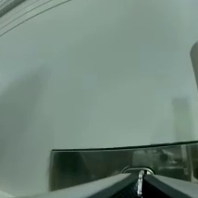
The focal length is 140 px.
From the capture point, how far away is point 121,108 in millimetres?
180

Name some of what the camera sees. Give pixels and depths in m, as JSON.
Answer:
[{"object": "thin metal key", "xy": [140, 183], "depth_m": 0.092}, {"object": "lock plate", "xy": [91, 167], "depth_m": 0.157}]

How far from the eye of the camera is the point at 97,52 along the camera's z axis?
0.25m

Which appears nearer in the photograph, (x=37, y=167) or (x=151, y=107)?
(x=151, y=107)

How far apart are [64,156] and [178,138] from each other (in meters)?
0.14

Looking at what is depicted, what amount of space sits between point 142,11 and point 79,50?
5.97 inches

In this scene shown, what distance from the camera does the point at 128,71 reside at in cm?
20.1

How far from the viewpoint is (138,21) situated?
243 millimetres

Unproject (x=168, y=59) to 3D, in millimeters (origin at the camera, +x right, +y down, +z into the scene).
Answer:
(99, -59, 181)

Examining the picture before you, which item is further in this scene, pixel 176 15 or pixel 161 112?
pixel 176 15

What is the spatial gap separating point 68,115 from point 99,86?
0.06 meters

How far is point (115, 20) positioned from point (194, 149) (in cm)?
27.5

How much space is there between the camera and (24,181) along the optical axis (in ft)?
0.65

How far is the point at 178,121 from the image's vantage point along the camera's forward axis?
0.14 metres

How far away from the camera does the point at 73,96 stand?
0.22 metres

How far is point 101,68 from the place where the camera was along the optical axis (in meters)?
0.23

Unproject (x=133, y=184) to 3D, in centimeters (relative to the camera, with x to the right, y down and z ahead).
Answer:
(2.2, 6.3, 9.0)

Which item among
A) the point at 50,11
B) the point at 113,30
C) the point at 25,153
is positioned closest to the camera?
the point at 25,153
